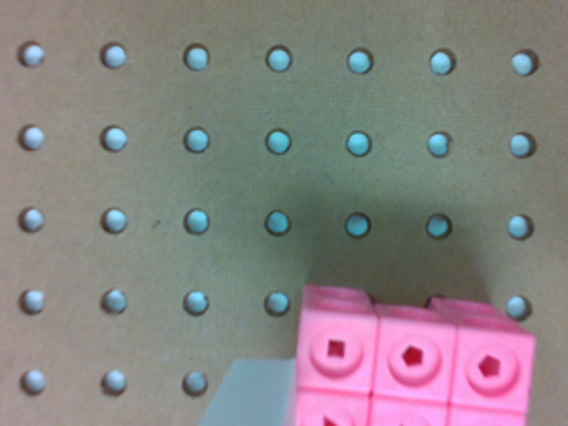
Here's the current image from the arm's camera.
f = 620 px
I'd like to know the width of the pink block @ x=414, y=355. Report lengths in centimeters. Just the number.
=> 1.9
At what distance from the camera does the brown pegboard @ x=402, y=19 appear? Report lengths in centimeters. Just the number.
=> 18.6
